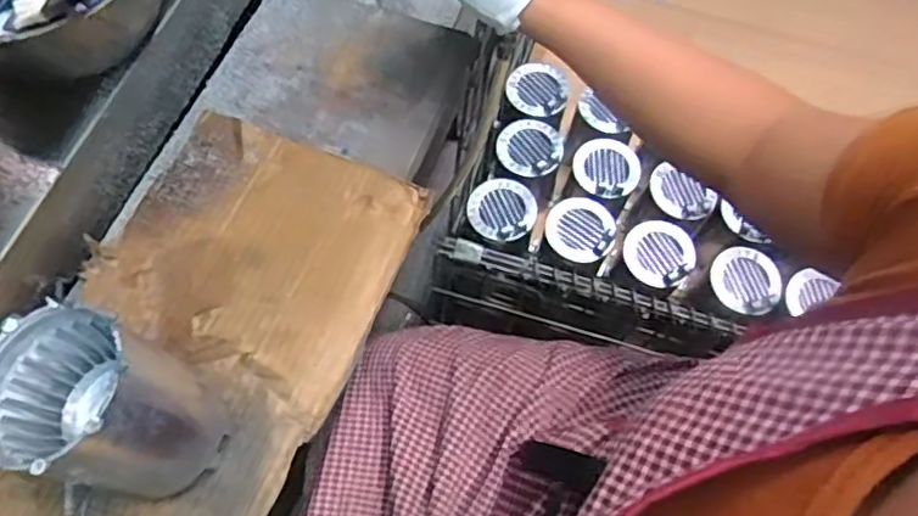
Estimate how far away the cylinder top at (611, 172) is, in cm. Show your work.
Opposite edges: (571, 168), (641, 169)
True size ~ 8.9 cm
Apparent size = sqrt((641 - 571)**2 + (169 - 168)**2) = 70 px
Focal length ~ 690 px
Depth = focal length * true size / apparent size = 690 * 8.9 / 70 = 87.7 cm
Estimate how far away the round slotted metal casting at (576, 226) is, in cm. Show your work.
Opposite edges: (544, 230), (616, 230)
True size ~ 9.0 cm
Apparent size = 616 - 544 = 72 px
Depth = focal length * true size / apparent size = 690 * 9.0 / 72 = 86.2 cm
